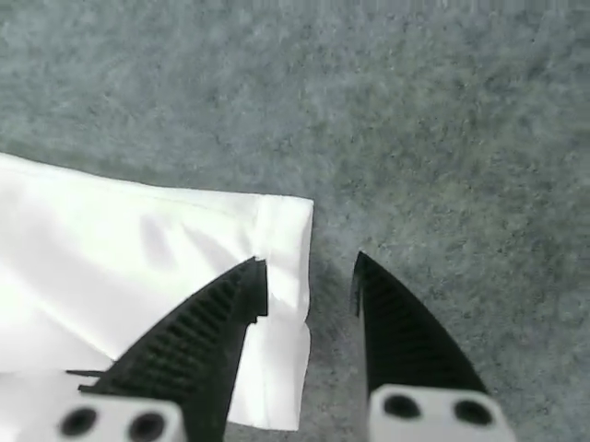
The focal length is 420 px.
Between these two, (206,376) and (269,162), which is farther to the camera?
(269,162)

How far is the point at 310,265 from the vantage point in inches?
6.48

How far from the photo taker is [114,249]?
160mm

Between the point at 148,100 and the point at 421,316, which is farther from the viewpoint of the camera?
the point at 148,100

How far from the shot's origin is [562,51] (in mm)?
136

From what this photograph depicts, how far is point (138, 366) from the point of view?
8.6cm

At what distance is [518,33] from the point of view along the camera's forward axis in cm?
13.4

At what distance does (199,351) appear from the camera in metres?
0.092

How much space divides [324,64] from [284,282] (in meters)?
0.081

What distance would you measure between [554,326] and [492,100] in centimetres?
10.1

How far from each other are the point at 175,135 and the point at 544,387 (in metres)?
0.191

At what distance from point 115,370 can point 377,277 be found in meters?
0.071

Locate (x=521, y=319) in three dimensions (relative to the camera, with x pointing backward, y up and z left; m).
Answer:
(-0.175, -0.043, -0.096)

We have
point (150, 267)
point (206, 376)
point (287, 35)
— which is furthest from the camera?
point (150, 267)

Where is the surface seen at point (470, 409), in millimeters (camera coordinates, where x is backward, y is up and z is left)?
(-75, -35, -32)

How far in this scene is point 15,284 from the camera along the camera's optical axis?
16.3 cm

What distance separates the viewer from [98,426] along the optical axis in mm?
71

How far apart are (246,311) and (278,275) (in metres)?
0.045

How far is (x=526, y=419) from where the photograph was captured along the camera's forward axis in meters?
0.195

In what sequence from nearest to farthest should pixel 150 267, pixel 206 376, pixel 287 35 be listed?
1. pixel 206 376
2. pixel 287 35
3. pixel 150 267

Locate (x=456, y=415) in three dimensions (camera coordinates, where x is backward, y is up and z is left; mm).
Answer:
(-74, -35, -29)

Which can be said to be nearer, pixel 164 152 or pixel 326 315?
pixel 164 152

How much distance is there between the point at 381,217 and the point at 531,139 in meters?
0.058
